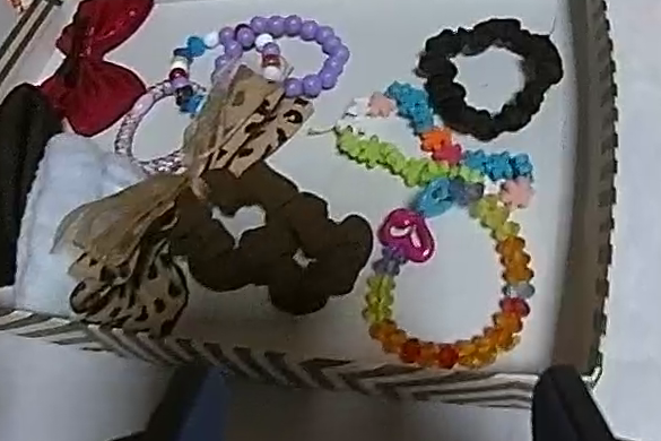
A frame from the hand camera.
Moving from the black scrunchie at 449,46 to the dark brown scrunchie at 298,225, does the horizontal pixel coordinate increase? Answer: No
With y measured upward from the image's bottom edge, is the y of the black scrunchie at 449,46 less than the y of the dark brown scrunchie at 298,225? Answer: No
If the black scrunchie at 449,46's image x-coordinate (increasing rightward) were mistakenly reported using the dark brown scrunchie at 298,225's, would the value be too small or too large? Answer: Too small
